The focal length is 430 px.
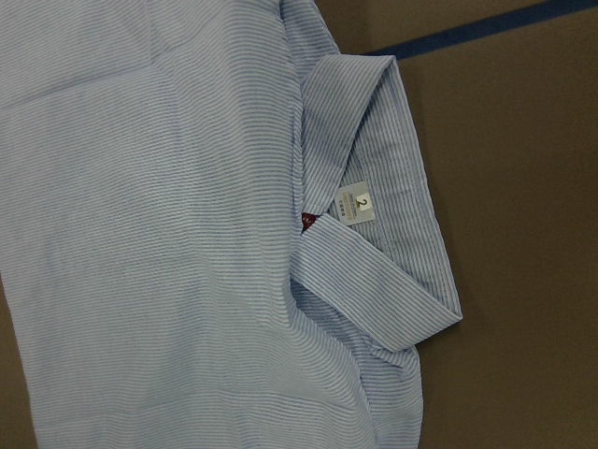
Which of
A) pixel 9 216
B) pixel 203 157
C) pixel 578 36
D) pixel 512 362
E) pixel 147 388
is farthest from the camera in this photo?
pixel 9 216

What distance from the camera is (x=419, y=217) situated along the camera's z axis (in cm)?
26.8

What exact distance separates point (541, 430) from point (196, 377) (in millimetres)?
234

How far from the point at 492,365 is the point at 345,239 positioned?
0.388 feet

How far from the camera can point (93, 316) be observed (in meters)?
0.364

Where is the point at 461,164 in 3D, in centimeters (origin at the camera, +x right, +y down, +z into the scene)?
(9.7, -3.6, 26.1)

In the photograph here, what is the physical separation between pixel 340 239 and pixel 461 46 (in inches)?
5.42

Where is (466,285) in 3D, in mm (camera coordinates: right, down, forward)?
(102, 39, 266)

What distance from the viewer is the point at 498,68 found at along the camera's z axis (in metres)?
0.249

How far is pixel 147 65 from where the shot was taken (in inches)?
12.97

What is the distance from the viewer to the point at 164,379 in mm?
338

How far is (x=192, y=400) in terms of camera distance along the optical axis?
33.1 centimetres

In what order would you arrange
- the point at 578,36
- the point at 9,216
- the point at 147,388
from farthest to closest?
the point at 9,216 → the point at 147,388 → the point at 578,36

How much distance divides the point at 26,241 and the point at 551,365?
1.366 feet

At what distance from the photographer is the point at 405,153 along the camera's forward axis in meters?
0.269

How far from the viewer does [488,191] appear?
257 mm

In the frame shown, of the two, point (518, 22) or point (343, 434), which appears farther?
point (343, 434)

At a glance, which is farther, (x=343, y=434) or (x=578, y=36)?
(x=343, y=434)

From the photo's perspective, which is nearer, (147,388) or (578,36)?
(578,36)

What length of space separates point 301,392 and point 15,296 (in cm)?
28.7

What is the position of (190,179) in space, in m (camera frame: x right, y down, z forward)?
(-0.080, -0.032, 0.314)

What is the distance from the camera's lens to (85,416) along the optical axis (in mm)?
366

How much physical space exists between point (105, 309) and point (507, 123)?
329 millimetres
